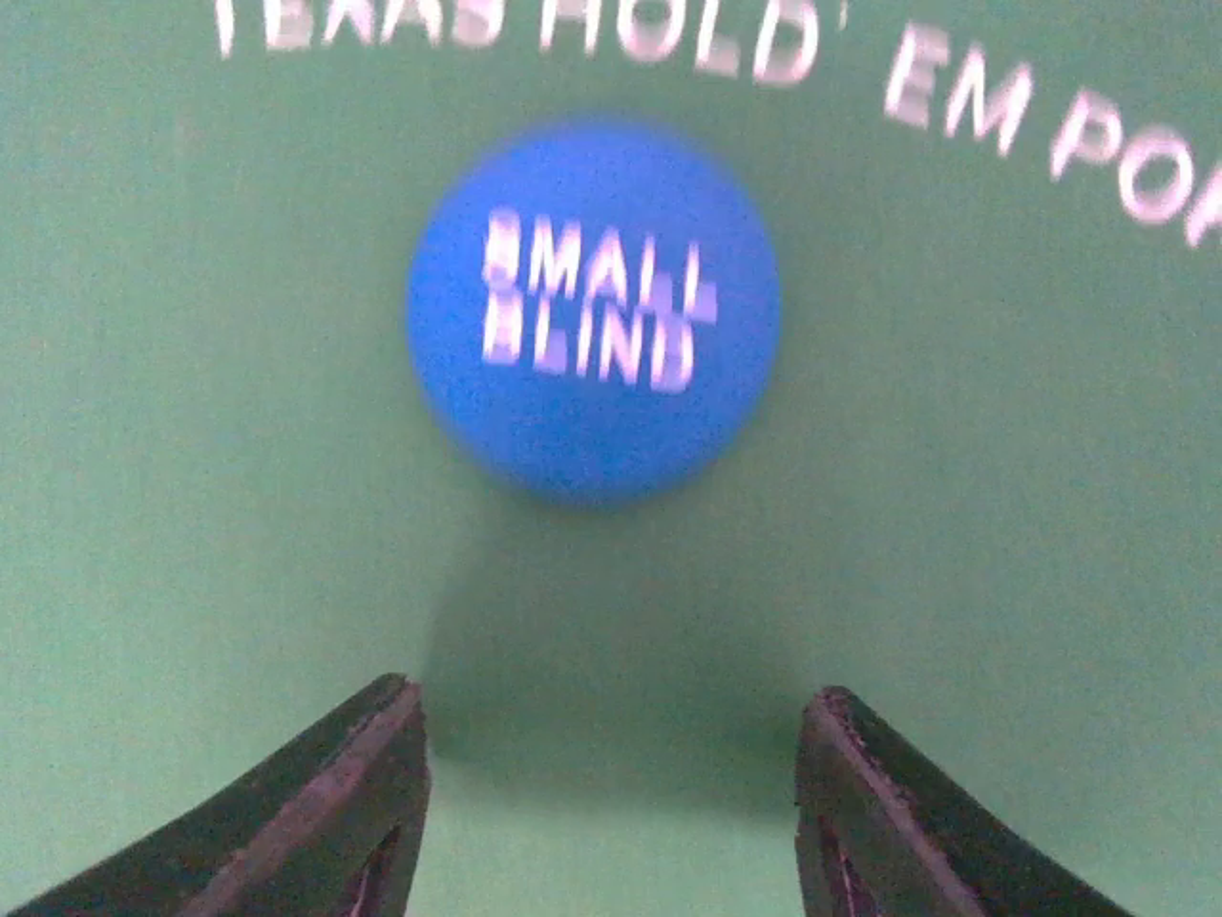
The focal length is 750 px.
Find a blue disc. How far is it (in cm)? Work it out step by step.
Location: (596, 287)
Edges: (463, 444), (731, 176)
Apparent span = sqrt((731 - 463)^2 + (444 - 176)^2) = 379 px
Physical span ≈ 5.0 cm
Depth = focal length * physical span / apparent span = 750 * 5.0 / 379 = 9.9 cm
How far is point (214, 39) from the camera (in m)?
0.10
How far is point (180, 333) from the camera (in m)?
0.10
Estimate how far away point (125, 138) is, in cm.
10.4
